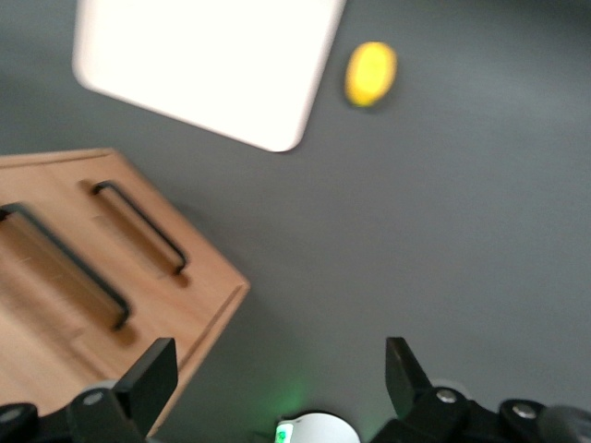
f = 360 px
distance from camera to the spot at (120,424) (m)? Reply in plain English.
Roughly 0.089 meters from the viewpoint.
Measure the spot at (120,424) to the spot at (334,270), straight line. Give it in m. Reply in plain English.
About 0.533 meters, straight-line.
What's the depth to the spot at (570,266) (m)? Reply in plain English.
About 0.547 meters from the camera.
